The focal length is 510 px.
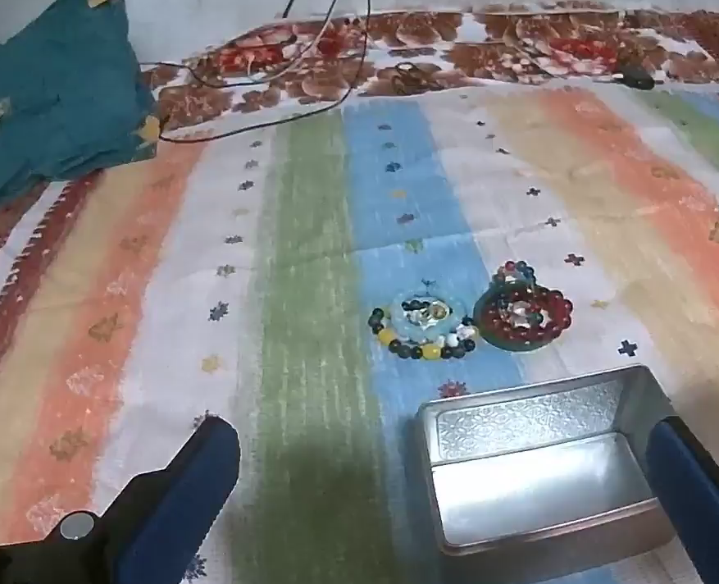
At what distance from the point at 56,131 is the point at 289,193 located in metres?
0.504

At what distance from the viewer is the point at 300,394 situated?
1.191 ft

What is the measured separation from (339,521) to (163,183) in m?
0.546

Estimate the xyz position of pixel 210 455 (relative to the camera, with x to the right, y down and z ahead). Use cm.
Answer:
(-3.4, 3.6, 10.5)

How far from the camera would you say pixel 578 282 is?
1.353 ft

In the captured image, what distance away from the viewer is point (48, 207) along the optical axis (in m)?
0.681

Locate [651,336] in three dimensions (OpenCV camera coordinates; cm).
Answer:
(23.0, 3.7, 35.2)

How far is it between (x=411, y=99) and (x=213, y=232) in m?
0.416

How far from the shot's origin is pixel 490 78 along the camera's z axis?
0.820 meters

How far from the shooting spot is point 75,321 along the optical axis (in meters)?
0.465

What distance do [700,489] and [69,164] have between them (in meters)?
0.911

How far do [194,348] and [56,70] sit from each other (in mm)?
811

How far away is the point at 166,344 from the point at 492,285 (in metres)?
0.292

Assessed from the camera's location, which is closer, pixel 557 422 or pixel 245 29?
pixel 557 422

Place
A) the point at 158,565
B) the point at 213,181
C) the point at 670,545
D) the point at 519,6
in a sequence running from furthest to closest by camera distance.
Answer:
the point at 519,6
the point at 213,181
the point at 670,545
the point at 158,565

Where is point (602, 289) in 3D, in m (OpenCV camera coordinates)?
(0.210, -0.001, 0.402)

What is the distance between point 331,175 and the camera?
61.6 centimetres

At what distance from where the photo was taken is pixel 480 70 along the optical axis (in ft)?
2.749

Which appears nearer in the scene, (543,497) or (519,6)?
(543,497)

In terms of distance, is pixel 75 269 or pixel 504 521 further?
pixel 75 269

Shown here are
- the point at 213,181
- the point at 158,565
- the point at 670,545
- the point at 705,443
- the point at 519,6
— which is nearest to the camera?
the point at 158,565

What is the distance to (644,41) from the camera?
84.9cm

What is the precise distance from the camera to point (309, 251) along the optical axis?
50.2cm
